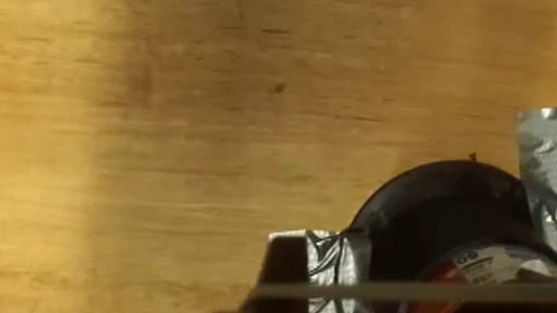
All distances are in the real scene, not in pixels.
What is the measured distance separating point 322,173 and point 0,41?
14.3 centimetres

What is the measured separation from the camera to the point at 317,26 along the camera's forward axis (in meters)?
0.339

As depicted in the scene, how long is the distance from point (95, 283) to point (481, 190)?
176 millimetres

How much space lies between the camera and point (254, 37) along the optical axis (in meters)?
0.339

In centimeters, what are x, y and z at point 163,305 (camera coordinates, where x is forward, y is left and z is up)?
(36.7, 5.1, -6.7)

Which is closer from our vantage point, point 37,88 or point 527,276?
point 527,276

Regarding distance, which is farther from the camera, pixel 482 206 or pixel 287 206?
pixel 287 206

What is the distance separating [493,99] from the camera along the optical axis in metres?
0.350

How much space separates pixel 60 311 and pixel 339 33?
6.84 inches

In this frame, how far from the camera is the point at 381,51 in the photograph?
1.126 feet

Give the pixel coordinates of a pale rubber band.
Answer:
[432, 290]

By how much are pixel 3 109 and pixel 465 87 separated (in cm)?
19.6

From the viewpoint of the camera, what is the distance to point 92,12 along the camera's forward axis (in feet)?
1.100

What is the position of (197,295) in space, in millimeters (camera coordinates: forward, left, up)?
(366, 36, -63)

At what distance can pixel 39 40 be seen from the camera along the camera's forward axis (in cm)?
33.7

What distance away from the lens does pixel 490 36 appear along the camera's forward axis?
1.126 ft

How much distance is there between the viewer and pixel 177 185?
0.353 m

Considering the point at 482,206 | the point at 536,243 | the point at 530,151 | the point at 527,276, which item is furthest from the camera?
the point at 530,151
